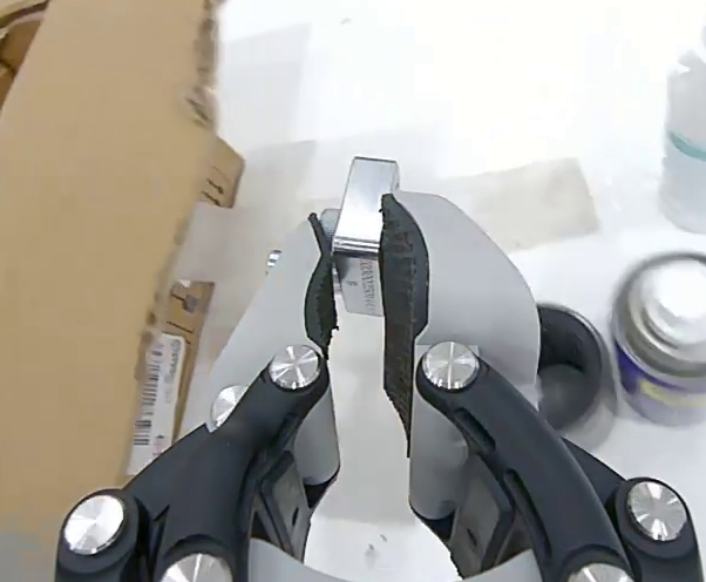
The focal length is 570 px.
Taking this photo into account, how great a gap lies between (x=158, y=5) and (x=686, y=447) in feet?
0.967

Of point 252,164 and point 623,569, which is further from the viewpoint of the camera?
point 252,164

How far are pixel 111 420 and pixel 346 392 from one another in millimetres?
158

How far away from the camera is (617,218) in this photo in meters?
0.274

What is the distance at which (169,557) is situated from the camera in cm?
7.1

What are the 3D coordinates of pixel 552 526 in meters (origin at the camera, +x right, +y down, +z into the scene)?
(0.023, 0.027, 0.066)

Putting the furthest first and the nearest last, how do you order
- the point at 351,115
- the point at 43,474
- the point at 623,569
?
the point at 351,115 → the point at 43,474 → the point at 623,569

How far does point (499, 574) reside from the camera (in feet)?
0.212

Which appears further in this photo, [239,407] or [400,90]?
[400,90]

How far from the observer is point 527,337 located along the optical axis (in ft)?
0.293

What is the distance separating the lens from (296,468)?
3.52 inches

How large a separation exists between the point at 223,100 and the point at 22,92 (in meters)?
0.209

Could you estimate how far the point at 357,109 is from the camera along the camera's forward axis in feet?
1.271

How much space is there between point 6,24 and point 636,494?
36.0 centimetres

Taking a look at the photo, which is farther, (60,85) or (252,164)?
(252,164)

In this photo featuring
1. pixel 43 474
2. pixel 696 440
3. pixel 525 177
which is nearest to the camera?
pixel 43 474

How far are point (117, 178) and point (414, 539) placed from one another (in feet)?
0.660

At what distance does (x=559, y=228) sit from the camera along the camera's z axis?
28.8 cm

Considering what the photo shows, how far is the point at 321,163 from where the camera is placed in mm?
384

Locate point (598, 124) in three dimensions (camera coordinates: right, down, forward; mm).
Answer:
(136, -91, 296)

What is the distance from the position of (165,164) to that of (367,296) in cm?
11.1

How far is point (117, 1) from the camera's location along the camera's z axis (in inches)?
10.16

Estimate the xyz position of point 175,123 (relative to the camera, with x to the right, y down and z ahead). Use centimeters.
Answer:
(-6.5, -6.0, 21.0)
